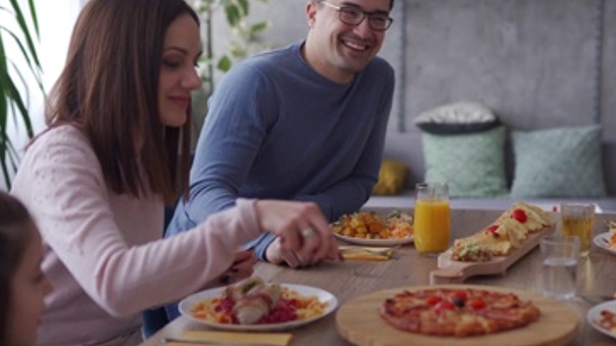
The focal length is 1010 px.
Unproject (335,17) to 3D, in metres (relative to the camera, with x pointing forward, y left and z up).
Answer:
(2.62, -0.07, 0.40)

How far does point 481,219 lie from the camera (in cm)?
251

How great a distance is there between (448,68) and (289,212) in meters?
4.18

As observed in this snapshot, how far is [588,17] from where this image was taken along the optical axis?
209 inches

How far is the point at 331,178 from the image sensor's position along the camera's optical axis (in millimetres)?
2731

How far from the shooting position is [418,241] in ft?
6.98

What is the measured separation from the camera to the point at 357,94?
277 centimetres

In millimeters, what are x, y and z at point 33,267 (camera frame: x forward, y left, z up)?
(1351, 364, -125)

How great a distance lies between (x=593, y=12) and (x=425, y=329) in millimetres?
4244

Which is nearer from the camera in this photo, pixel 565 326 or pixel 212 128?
pixel 565 326

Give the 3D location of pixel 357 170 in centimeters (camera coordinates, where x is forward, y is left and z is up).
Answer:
(283, -14, 1)

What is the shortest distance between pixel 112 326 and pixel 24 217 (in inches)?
21.0

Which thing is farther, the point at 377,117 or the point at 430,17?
the point at 430,17

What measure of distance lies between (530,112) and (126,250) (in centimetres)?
423

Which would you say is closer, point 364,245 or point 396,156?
point 364,245

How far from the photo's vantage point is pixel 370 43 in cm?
265

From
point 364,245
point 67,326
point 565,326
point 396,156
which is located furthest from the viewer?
point 396,156

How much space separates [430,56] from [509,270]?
3.65 meters

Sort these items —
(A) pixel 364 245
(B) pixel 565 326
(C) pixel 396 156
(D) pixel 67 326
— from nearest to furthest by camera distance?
(B) pixel 565 326 → (D) pixel 67 326 → (A) pixel 364 245 → (C) pixel 396 156

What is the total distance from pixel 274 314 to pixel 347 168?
48.2 inches

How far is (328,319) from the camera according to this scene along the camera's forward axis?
5.29ft

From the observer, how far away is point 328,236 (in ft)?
4.89

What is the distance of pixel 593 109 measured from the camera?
5373mm
